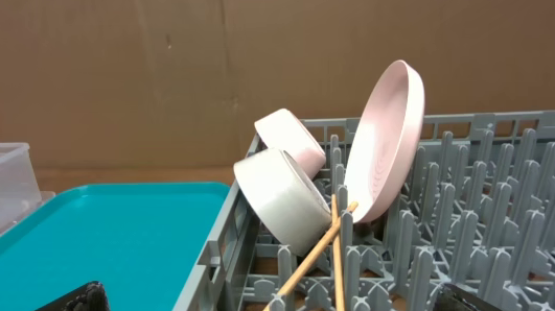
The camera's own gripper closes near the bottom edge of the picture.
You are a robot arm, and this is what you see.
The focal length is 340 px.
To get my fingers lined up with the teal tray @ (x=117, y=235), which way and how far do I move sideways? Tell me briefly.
Around 21.1 cm to the left.

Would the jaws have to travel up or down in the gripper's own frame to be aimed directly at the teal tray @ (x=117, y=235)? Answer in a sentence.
Move down.

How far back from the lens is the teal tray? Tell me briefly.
Close to 46.6 cm.

